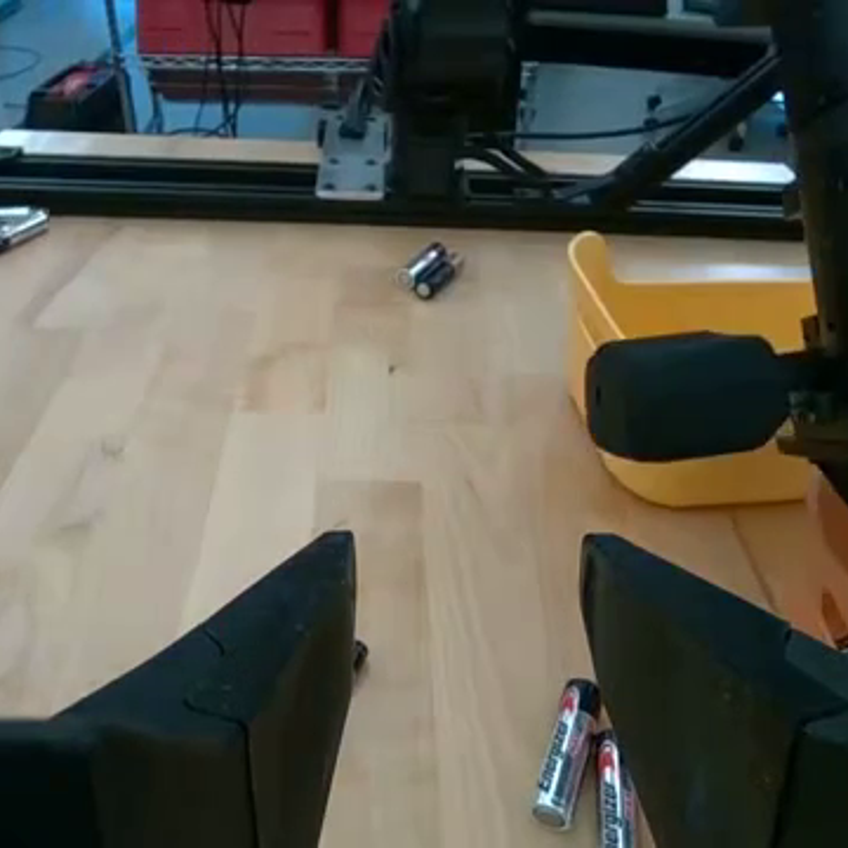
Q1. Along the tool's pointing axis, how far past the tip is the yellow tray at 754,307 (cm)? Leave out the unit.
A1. 33.6

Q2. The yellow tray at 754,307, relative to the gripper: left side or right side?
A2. right

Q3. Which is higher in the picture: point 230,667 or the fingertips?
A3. The fingertips

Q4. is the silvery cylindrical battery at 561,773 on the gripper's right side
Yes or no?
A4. Yes

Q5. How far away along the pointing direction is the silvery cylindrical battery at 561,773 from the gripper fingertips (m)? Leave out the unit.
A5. 0.094

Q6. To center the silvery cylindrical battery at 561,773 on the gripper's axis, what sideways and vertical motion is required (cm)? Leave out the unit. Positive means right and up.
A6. [3.7, -13.0]

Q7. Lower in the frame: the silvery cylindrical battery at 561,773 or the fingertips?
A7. The silvery cylindrical battery at 561,773

